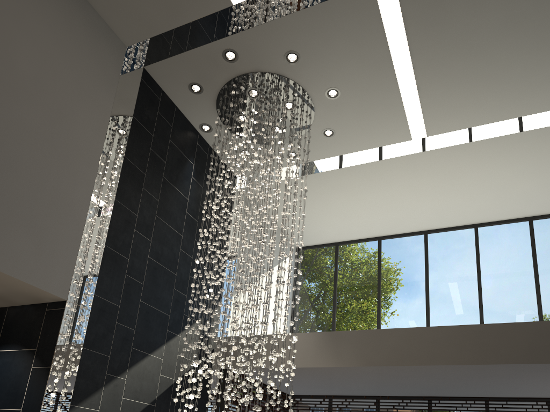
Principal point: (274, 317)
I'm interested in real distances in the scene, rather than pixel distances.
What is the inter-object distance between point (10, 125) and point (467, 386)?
630cm

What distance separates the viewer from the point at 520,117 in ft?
19.3

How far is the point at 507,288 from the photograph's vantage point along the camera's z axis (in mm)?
7803

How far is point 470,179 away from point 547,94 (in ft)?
5.73

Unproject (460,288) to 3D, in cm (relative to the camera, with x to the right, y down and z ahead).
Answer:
(325, -51, 813)

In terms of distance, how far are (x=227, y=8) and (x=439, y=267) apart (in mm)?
5511

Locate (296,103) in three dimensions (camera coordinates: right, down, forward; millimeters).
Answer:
(280, -2751, 5964)

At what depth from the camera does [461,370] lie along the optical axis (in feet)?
18.9

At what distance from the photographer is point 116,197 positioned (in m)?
5.06

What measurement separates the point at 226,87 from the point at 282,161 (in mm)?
1127

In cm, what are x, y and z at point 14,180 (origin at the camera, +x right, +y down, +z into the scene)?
(-223, -117, 396)

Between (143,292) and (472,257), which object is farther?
(472,257)

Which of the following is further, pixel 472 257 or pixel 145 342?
pixel 472 257

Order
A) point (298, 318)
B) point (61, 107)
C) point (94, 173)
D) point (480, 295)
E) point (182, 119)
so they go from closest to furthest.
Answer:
point (61, 107) → point (94, 173) → point (182, 119) → point (480, 295) → point (298, 318)

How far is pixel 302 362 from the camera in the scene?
6.39m

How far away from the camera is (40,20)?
4300mm

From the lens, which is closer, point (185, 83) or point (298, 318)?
point (185, 83)

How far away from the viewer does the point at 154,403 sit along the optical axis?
542 centimetres

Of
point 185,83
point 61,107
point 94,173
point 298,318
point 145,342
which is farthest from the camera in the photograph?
point 298,318

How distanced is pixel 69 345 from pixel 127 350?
77 cm

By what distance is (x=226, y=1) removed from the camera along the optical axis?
187 inches

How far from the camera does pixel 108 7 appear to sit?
4.91 meters

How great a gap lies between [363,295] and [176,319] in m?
4.20
